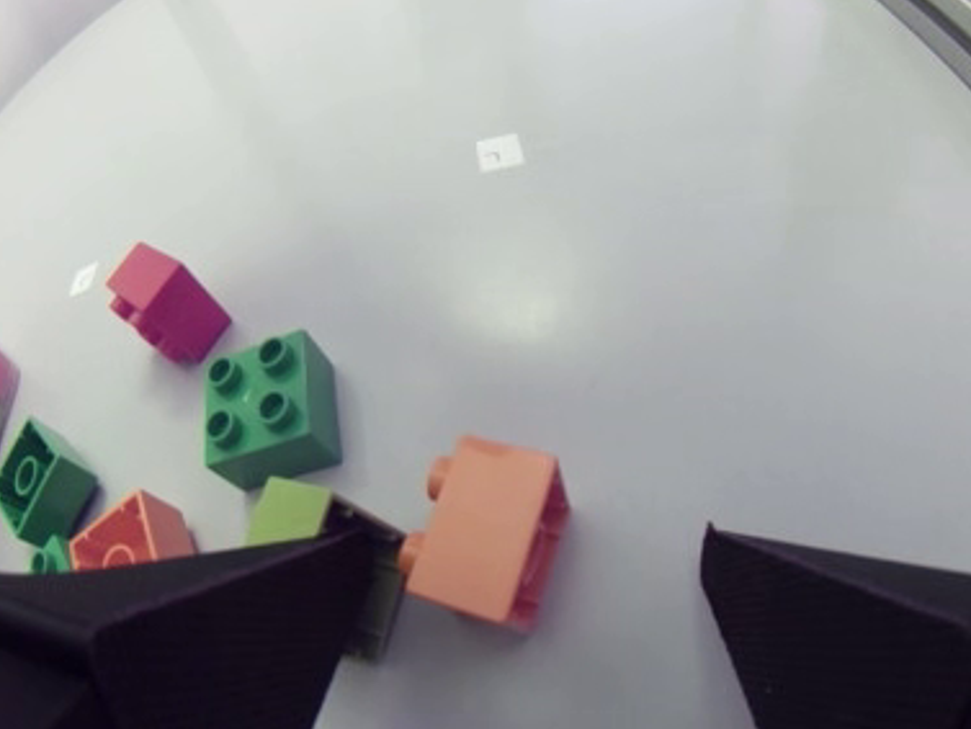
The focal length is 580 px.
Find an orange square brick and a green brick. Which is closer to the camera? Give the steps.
Orange square brick: at (475, 562), depth ≈ 9.8 cm
Green brick: at (269, 382), depth ≈ 13.7 cm
Depths: 9.8 < 13.7
Closer to the camera: orange square brick
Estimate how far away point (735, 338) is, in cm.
14.6
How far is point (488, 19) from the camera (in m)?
0.247
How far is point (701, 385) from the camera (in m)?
0.142
